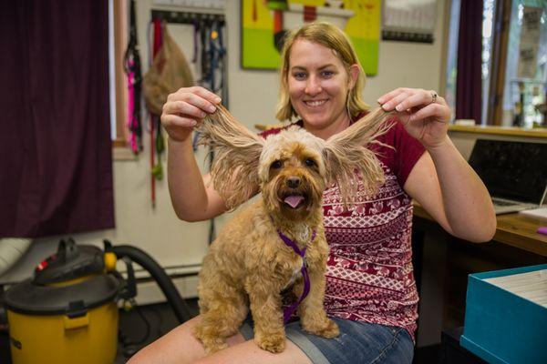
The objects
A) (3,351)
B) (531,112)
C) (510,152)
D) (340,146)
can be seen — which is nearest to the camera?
(340,146)

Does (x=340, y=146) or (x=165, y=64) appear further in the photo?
(x=165, y=64)

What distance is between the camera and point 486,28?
4.21 m

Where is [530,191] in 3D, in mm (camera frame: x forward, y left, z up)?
(1915, -1128, -42)

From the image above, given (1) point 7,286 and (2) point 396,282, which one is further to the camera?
(1) point 7,286

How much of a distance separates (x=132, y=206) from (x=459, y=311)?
2.20 metres

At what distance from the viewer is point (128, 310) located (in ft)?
10.0

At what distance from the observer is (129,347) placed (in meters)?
2.59

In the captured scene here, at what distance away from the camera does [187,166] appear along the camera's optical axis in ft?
4.29

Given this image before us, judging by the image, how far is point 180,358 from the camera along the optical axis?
130 centimetres

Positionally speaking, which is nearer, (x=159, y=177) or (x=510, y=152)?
(x=510, y=152)

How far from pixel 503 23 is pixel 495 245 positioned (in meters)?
3.33

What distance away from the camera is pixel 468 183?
1136 mm

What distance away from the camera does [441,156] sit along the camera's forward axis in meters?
1.11

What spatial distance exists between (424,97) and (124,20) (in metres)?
2.48

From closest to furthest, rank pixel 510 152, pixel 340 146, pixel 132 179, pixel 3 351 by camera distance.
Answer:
1. pixel 340 146
2. pixel 510 152
3. pixel 3 351
4. pixel 132 179

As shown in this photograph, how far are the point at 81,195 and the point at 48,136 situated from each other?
16.4 inches

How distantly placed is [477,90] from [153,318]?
10.9 ft

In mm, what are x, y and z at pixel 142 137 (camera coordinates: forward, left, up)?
(3037, 912, 308)

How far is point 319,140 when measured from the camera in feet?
3.77

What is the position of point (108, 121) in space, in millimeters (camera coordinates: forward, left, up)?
(2842, 1079, 395)

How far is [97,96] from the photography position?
2.80 metres

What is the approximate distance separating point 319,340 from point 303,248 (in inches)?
10.6
